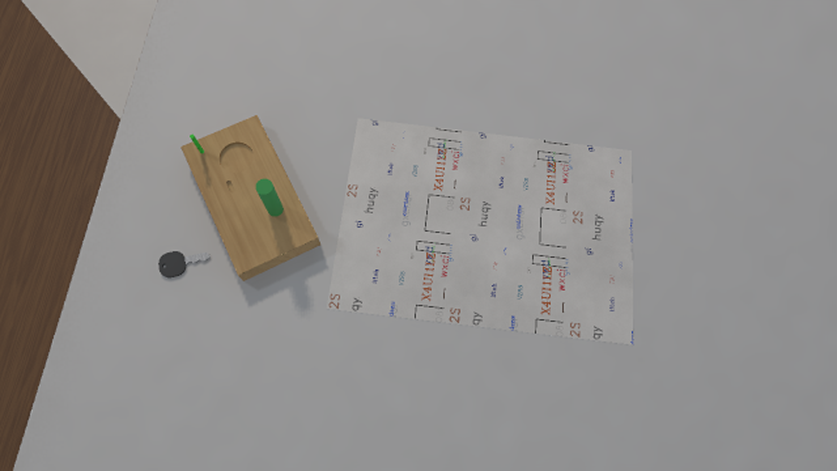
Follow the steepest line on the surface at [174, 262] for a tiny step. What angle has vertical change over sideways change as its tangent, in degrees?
0
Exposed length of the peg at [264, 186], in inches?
2.2
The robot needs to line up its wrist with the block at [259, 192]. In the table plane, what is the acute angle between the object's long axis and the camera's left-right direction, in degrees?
62
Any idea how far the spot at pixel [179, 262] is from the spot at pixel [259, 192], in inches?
4.8
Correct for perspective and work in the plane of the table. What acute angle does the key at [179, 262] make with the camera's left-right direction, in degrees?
14
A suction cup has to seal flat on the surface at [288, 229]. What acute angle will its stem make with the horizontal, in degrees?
90
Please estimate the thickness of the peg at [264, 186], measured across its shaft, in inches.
0.6
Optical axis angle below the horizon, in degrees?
71
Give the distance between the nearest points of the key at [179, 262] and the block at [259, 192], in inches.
0.7
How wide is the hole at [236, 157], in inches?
1.3
